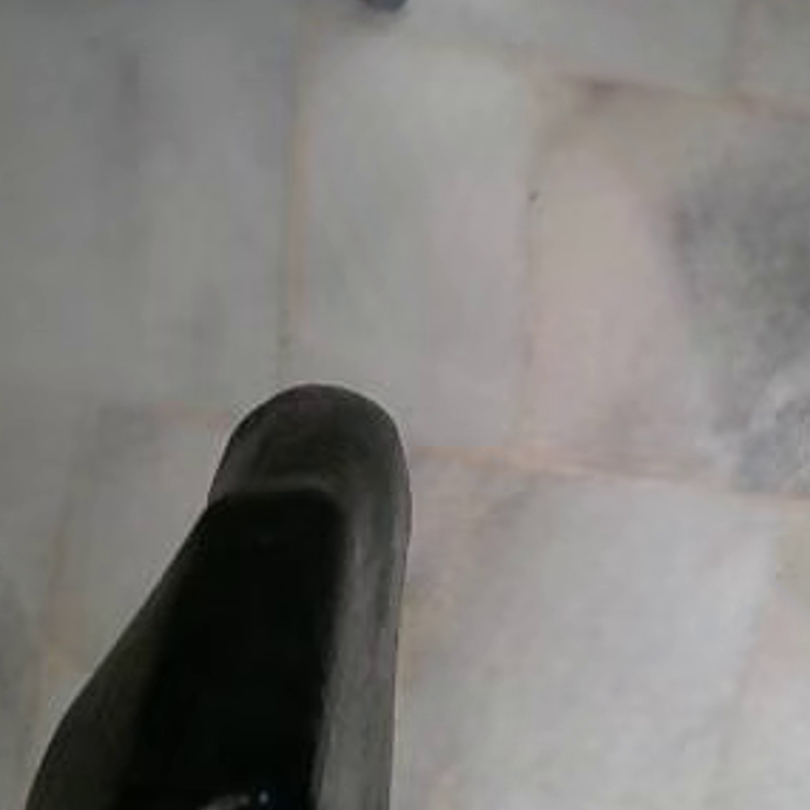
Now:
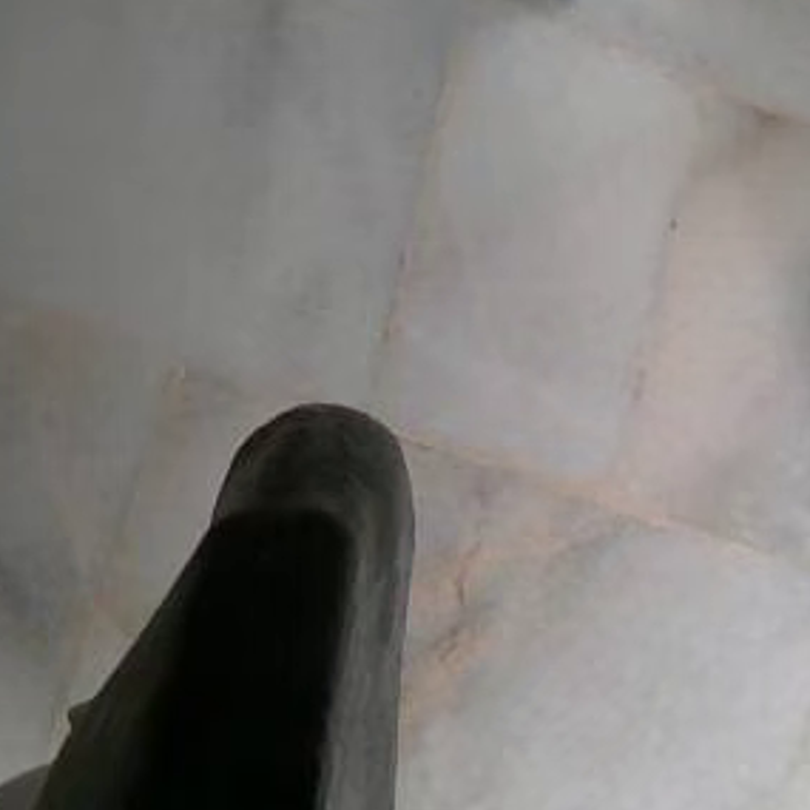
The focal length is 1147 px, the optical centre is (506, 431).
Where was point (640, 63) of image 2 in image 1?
[476, 58]
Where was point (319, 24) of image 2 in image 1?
[174, 73]
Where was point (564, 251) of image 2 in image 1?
[436, 237]
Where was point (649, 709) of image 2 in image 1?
[595, 649]
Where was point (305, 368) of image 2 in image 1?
[212, 386]
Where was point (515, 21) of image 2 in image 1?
[352, 38]
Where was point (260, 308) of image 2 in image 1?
[159, 338]
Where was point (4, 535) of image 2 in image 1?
out of view
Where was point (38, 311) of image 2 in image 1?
out of view
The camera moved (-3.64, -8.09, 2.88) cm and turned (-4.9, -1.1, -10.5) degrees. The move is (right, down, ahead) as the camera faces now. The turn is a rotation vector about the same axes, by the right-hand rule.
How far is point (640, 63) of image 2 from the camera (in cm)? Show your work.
In image 1: (476, 58)
Lens distortion: small
Corrected for the turn = (476, 58) rotated by (4.9, 1.1, 10.5) degrees = (577, -51)
Parallax in y = -51 - 63 = -114 px
Pixels from centre = -51 - 431 = -482 px
Depth = (focal length * move down - pixels from centre * move ahead) / parallax = (1147 * (-8.09) - (-482) * 2.88) / (-114) = (-9279.23 - (-1388.16)) / (-114) = -7891.07 / (-114) = 69.2 cm
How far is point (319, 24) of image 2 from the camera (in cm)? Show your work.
In image 1: (174, 73)
Lens distortion: small
Corrected for the turn = (174, 73) rotated by (4.9, 1.1, 10.5) degrees = (269, -90)
Parallax in y = -90 - 24 = -114 px
Pixels from centre = -90 - 431 = -521 px
Depth = (focal length * move down - pixels from centre * move ahead) / parallax = (1147 * (-8.09) - (-521) * 2.88) / (-114) = (-9279.23 - (-1500.48)) / (-114) = -7778.75 / (-114) = 68.2 cm
